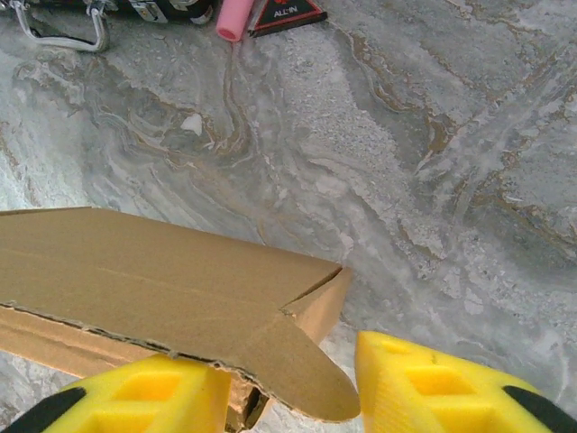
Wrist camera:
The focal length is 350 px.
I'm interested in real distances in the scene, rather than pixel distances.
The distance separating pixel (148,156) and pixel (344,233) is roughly 7.2 inches.
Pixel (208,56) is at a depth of 12.4 inches.
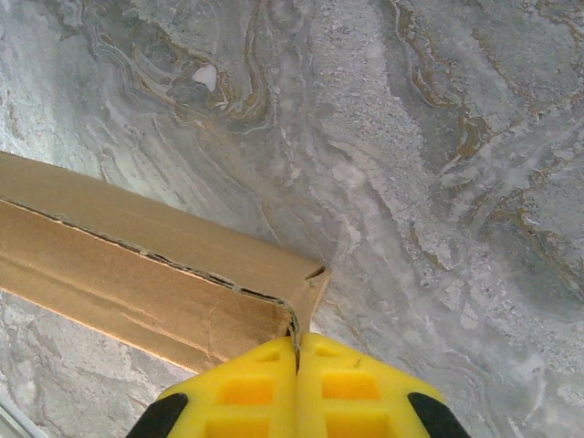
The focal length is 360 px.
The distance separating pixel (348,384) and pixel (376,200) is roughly 7.4 inches.
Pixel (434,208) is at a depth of 9.5 inches.
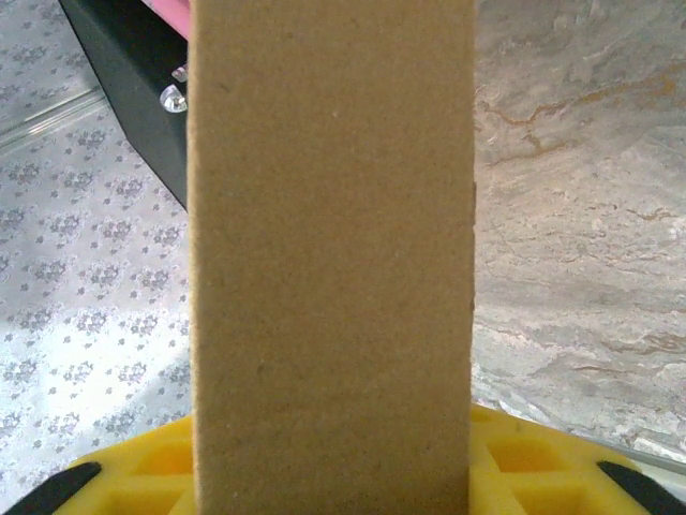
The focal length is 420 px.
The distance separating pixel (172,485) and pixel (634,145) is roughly 6.7 inches.
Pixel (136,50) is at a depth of 13.3 inches.
